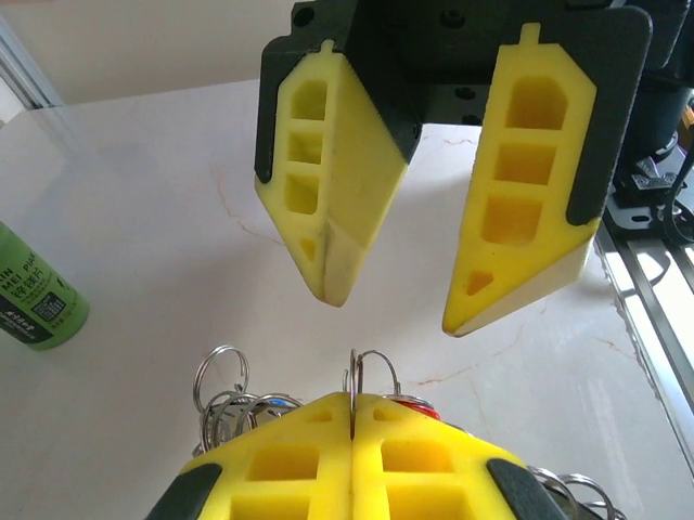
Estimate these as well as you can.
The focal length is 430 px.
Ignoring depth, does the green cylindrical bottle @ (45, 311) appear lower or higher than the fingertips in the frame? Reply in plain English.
In the frame, the green cylindrical bottle @ (45, 311) appears higher than the fingertips.
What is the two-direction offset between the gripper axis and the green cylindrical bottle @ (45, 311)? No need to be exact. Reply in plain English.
It's 21cm left and 9cm down.
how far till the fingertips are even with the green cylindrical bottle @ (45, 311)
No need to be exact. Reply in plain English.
18cm more.
